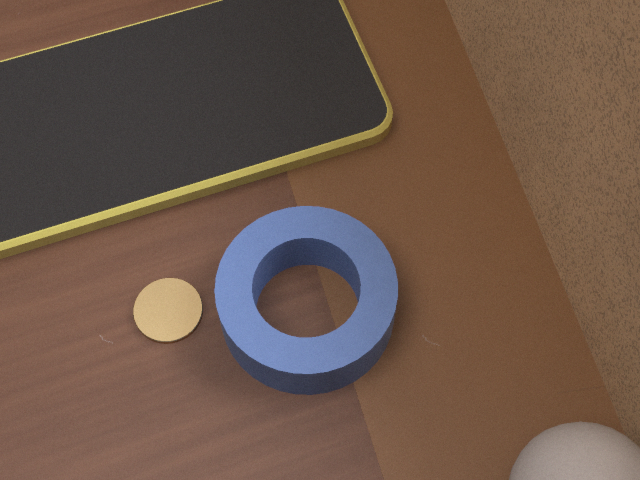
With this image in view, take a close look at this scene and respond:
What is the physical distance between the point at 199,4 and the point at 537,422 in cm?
19.0

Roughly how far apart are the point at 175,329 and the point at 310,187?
0.214 feet

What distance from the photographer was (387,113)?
1.107 feet

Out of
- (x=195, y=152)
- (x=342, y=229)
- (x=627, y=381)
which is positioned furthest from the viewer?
(x=195, y=152)

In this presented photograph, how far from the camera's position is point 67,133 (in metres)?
0.334

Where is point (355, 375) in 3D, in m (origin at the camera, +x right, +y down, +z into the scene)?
(0.010, 0.040, 0.299)

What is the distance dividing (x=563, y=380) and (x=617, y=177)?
0.243 feet

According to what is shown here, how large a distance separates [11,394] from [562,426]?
0.160 meters

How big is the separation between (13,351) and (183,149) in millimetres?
83

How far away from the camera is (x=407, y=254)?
32.3 centimetres

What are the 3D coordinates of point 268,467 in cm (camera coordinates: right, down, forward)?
(-1.5, 6.6, 29.3)

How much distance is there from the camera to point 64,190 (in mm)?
325

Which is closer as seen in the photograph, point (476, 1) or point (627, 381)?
point (627, 381)

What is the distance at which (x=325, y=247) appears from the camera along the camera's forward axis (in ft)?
1.011

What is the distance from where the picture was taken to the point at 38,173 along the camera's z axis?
328 mm

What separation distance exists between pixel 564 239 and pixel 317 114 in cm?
9.1

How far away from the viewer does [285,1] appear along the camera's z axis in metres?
0.358

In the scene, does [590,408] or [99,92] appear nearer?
[590,408]

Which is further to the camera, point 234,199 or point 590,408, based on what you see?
point 234,199

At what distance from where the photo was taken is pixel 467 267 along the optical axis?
0.321 metres

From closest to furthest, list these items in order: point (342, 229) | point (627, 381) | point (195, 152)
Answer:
1. point (627, 381)
2. point (342, 229)
3. point (195, 152)

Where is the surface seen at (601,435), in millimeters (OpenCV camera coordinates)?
(72, 50, 261)

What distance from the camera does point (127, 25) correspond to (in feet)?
1.167
